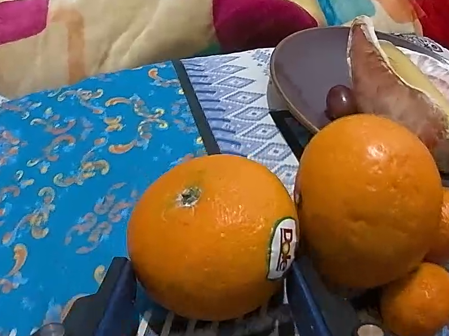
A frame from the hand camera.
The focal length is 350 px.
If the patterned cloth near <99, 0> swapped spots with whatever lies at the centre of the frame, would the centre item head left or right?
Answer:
Left.
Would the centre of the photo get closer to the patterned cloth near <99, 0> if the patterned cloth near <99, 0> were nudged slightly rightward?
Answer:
Yes.
